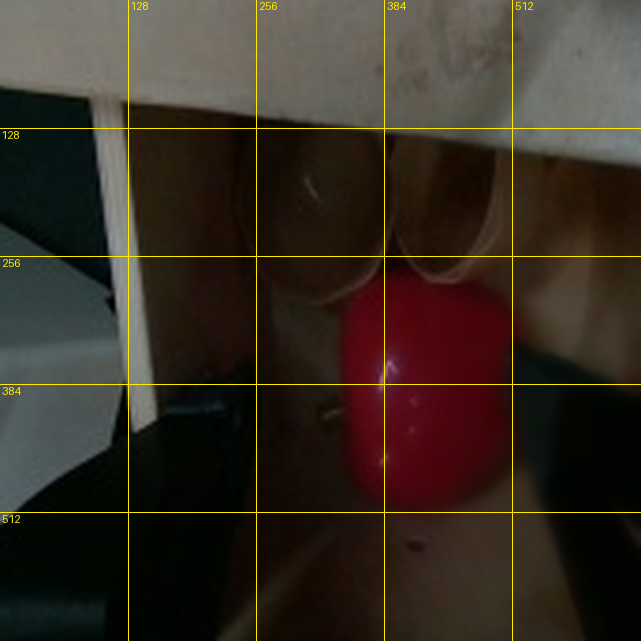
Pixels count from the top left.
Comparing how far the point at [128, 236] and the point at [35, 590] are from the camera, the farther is the point at [128, 236].
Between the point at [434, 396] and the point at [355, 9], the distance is 8 centimeters.
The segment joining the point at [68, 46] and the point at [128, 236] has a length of 3 centimeters.
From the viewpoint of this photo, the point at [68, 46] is 8 centimeters away.
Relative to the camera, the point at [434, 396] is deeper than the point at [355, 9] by 7 centimeters.
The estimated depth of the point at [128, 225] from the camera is 11 centimeters.
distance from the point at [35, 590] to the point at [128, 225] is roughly 5 centimeters
